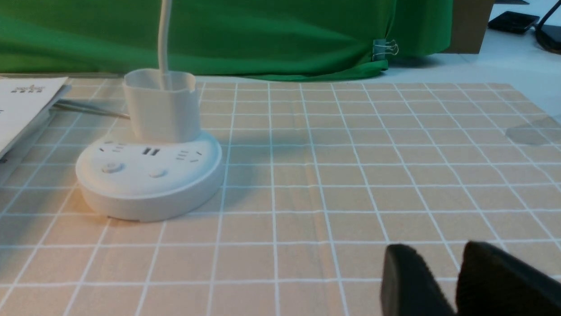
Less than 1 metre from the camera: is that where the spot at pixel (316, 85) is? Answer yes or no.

yes

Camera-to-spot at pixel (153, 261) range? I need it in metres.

about 0.320 metres

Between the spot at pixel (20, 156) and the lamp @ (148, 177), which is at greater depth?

the spot at pixel (20, 156)

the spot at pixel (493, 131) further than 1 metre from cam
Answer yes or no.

no

